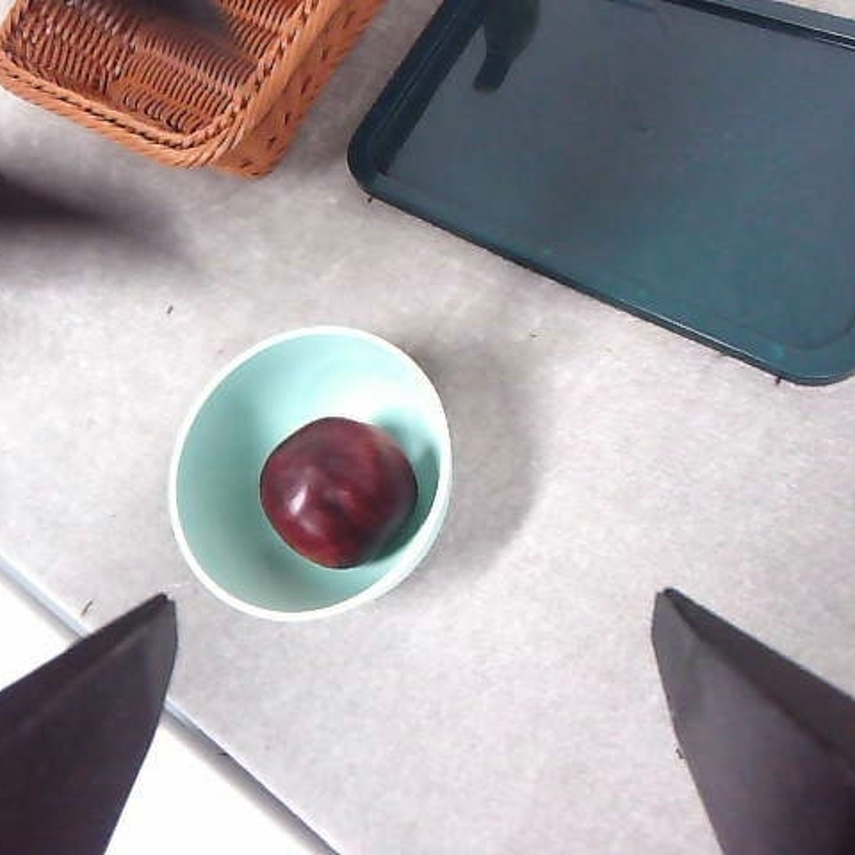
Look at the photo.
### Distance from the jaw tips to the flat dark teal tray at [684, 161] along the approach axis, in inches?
11.0

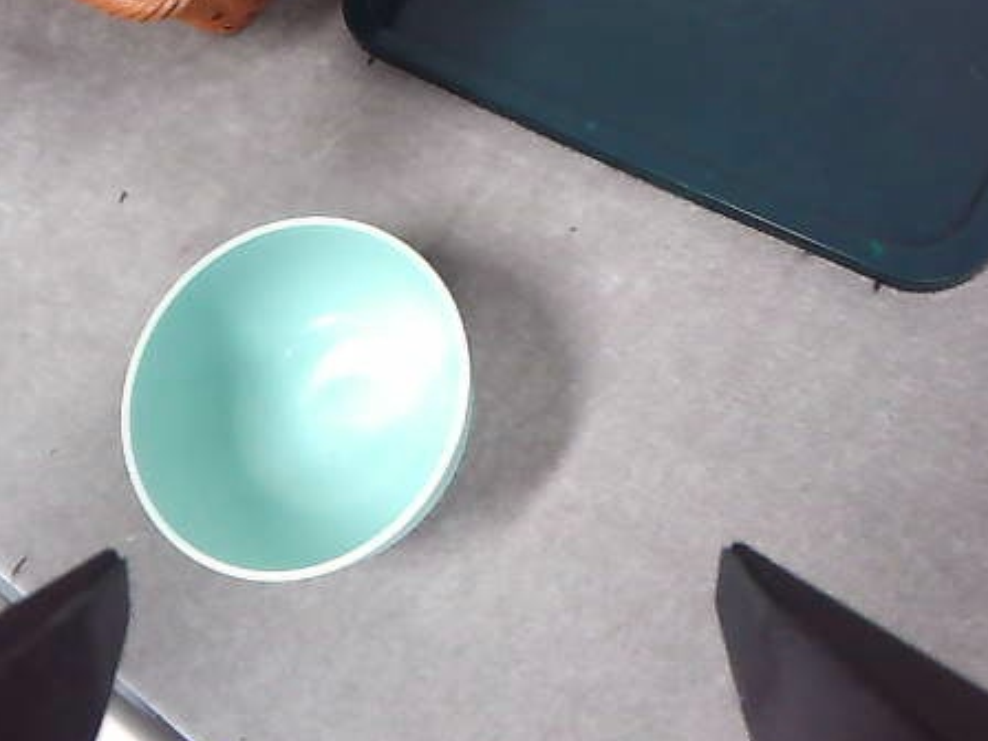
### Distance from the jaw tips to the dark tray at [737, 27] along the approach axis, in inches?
10.9

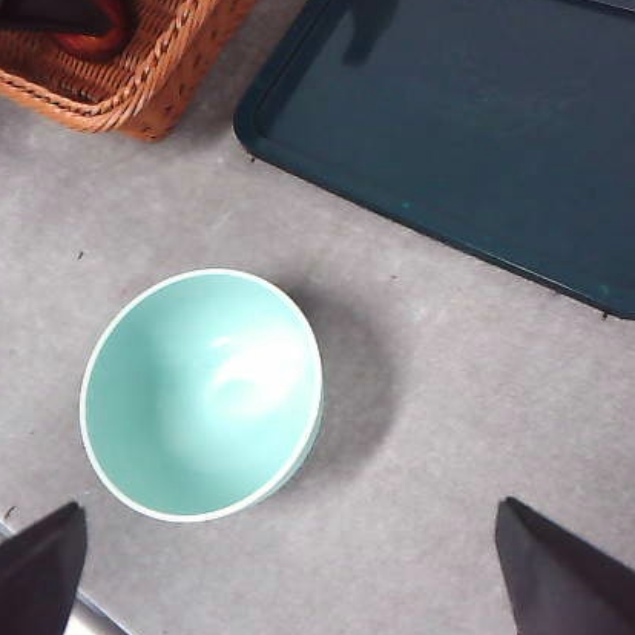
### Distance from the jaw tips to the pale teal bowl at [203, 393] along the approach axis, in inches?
9.3

